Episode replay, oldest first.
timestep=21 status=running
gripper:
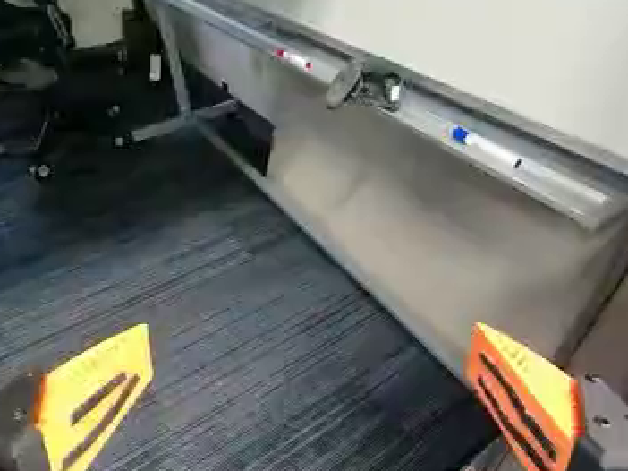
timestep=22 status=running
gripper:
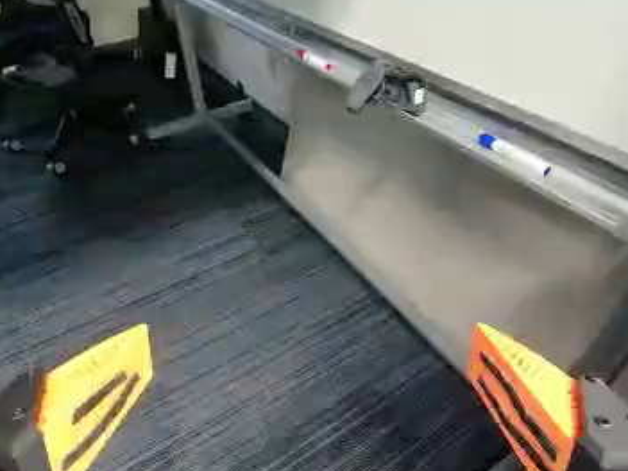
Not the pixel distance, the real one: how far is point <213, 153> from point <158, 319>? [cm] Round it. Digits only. 96
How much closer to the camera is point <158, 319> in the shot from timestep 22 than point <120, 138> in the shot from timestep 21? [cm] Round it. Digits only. 76
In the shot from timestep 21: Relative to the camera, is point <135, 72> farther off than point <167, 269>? yes
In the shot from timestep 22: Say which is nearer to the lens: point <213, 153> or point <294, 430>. point <294, 430>
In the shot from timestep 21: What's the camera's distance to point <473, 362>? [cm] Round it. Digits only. 19
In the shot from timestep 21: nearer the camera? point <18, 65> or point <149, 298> point <149, 298>
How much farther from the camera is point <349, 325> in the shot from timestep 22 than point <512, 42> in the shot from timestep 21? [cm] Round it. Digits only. 66
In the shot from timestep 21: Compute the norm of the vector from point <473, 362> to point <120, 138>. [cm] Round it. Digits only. 215
